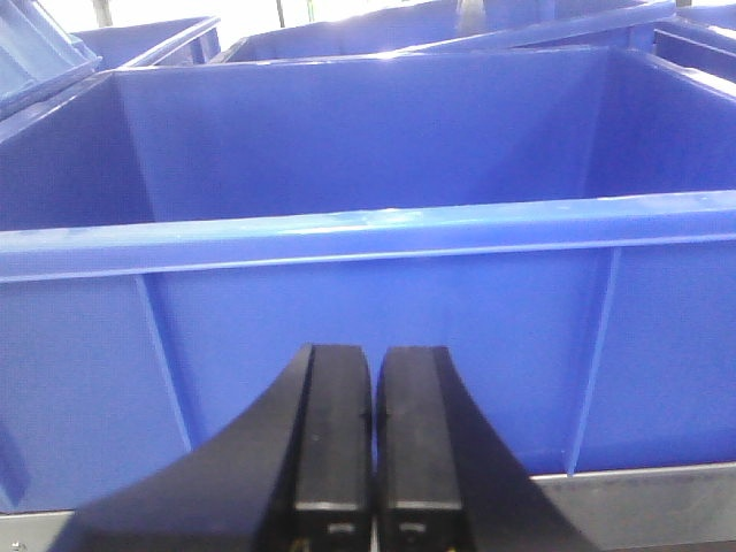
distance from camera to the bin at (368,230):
22.0 centimeters
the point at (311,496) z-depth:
7.8 centimeters
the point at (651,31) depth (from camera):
54.1 centimeters
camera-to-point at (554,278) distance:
24.5 centimeters
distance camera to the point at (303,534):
7.6 centimeters
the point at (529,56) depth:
50.7 centimeters
